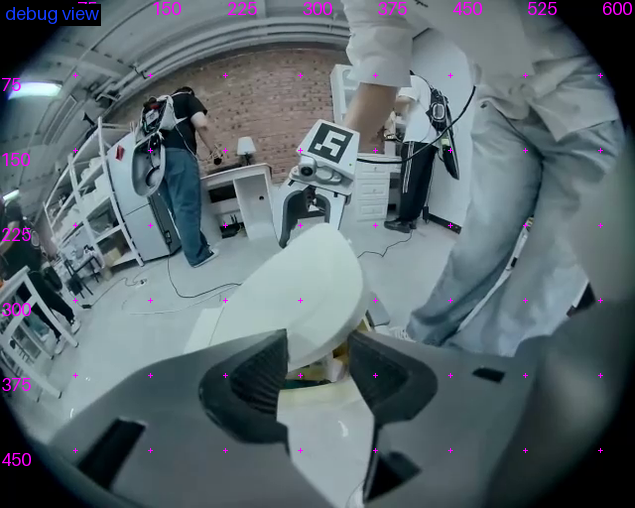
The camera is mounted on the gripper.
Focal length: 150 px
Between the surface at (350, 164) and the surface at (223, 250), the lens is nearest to the surface at (350, 164).
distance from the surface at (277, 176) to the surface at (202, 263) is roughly 1.37 m
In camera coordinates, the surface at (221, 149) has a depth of 1.45 m.
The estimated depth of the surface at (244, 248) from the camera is 1.38 m.
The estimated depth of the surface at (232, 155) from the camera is 1.52 m.
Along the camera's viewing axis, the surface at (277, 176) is 1.78 m out.
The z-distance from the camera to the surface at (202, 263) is 1.18 m.
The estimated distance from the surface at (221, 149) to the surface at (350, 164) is 2.12 m.
